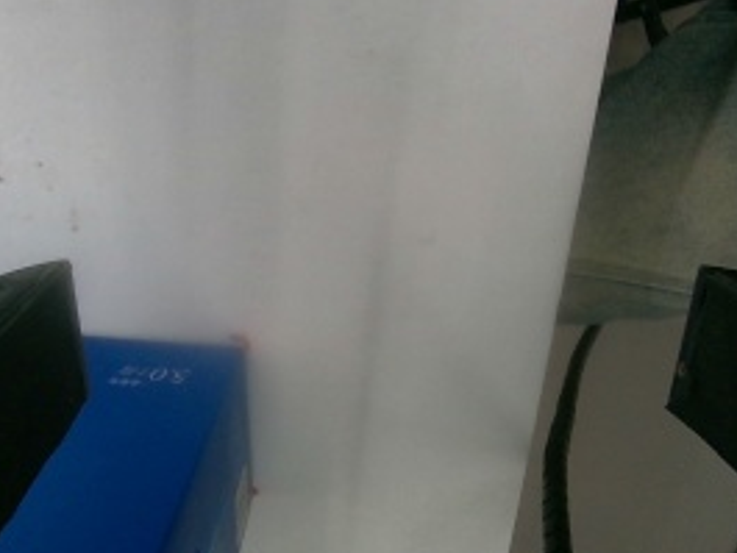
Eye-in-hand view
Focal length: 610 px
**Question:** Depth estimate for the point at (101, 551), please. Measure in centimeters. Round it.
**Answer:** 18 centimeters

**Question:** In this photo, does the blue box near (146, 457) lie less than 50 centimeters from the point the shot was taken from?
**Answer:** yes

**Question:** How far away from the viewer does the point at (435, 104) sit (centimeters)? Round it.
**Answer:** 24 centimeters

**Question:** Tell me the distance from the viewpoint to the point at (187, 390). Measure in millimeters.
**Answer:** 256 millimeters

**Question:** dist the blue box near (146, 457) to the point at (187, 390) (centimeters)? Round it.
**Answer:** 4 centimeters

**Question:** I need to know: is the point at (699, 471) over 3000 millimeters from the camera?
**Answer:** no

